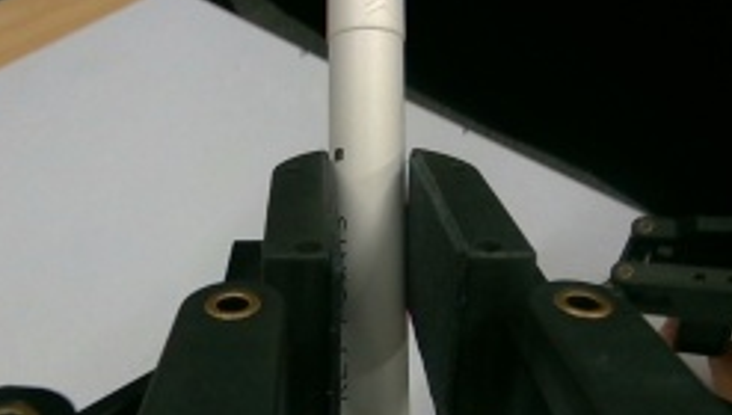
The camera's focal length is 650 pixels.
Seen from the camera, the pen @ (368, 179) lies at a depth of 10 centimeters.
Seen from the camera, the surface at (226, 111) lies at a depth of 40 centimeters.
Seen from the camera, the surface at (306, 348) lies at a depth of 8 centimeters.
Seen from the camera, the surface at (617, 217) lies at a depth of 38 centimeters.
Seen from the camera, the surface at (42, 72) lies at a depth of 40 centimeters.
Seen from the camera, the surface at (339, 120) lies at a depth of 10 centimeters.
